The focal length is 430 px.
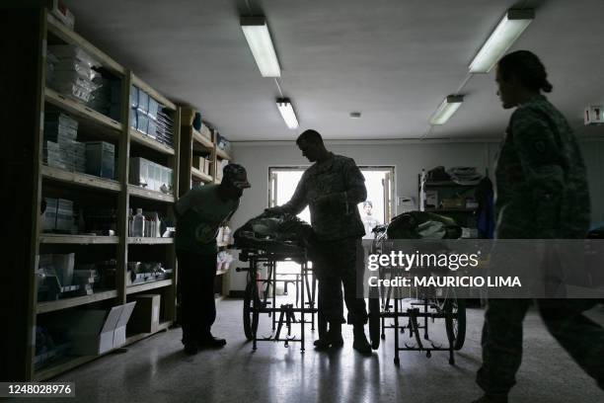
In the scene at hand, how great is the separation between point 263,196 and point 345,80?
3.62 metres

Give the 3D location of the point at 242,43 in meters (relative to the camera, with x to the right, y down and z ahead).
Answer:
(-0.54, -1.42, 3.90)

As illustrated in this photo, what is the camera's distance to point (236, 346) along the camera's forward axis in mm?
3686

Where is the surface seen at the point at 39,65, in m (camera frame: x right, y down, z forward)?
(-1.64, -0.85, 2.70)

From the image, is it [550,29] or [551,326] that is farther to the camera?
[550,29]

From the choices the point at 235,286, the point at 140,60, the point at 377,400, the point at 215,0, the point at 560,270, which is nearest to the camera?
the point at 560,270

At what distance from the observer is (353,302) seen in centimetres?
341

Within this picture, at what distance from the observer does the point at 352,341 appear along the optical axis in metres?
3.84

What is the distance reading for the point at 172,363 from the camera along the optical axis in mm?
3137

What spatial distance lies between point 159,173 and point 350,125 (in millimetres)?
3378

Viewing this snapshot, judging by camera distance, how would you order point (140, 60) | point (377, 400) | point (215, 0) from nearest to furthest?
point (377, 400), point (215, 0), point (140, 60)

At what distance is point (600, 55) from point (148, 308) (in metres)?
4.98

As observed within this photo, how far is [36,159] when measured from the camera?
2654 mm

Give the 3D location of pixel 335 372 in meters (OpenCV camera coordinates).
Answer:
(0.22, 1.13, 2.85)

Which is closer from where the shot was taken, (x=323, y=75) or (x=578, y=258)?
(x=578, y=258)

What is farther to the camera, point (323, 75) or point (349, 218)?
point (323, 75)

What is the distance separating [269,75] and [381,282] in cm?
238

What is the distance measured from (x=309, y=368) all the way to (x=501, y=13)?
3.01m

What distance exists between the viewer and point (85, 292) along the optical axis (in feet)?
10.6

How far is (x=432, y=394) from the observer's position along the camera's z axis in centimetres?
246

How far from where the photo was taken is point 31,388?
100 inches

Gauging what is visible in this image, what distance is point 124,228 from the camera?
3.72 meters

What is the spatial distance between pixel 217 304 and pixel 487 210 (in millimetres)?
4530
